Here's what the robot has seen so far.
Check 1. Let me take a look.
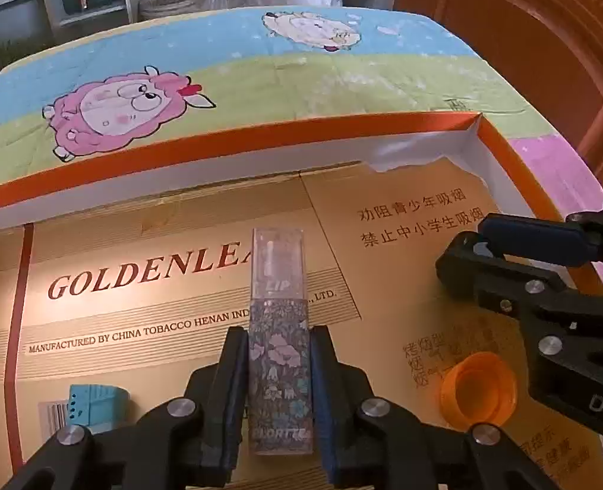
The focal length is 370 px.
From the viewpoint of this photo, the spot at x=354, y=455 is 6.9 centimetres away.
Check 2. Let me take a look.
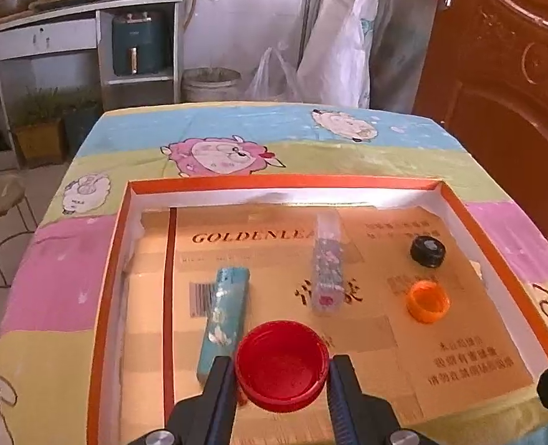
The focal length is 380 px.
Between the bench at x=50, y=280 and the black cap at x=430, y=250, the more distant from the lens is the black cap.
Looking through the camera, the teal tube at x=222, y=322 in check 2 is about 22.5 centimetres away.
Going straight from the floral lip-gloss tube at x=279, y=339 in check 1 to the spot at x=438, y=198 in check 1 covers 11.8 centimetres.
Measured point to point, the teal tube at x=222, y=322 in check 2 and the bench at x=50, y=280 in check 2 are 14.5 centimetres apart.
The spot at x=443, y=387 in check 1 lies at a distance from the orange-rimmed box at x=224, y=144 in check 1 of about 13.8 centimetres.
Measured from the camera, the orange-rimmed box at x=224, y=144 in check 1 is 15.9 centimetres away.
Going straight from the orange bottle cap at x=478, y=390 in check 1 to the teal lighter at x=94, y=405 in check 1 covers 13.7 centimetres.
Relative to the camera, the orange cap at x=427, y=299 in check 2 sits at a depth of 25.9 centimetres.
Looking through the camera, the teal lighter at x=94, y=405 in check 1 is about 9.8 centimetres away.
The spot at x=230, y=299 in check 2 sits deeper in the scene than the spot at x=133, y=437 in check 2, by 6.4 centimetres.
